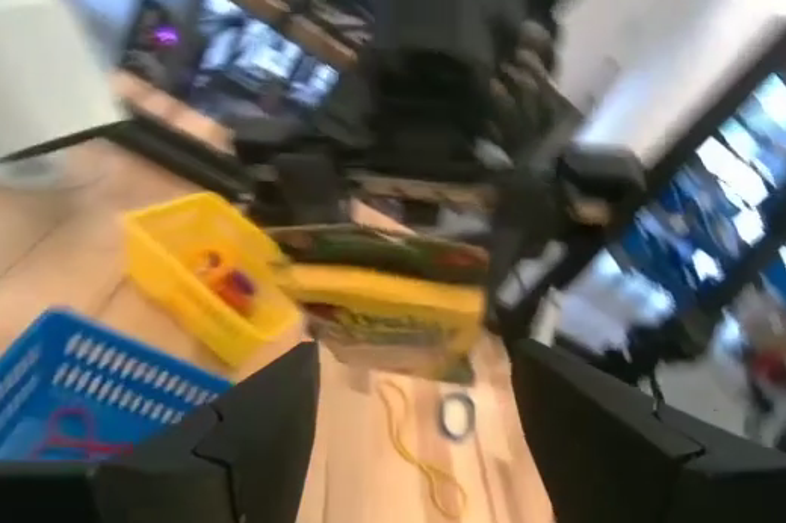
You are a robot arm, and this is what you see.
To slip past the yellow bin located at x=191, y=225 without contact, should the gripper travel along the left or right part of the frame?
Right.
Which half of the photo could you skip when looking for the part of the yellow bin located at x=191, y=225, left or right?
Right.
To push the blue bin located at x=74, y=369 aside, should the gripper travel along the left or right part of the frame?
Left.
